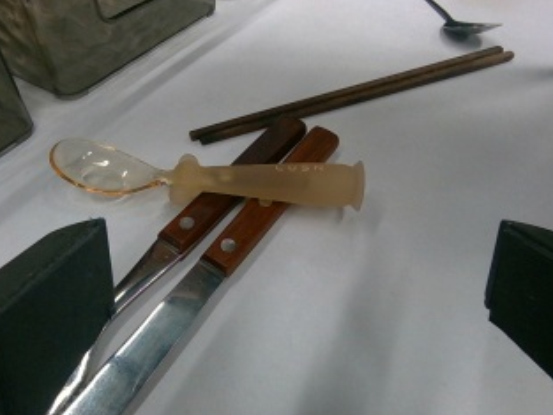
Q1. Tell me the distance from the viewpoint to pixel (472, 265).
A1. 16.6 cm.

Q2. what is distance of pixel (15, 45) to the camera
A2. 19.1 cm.

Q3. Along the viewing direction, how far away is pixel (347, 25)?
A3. 30.4 cm.

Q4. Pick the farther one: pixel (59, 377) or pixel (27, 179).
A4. Pixel (27, 179).

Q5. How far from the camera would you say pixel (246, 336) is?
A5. 13.6 cm.

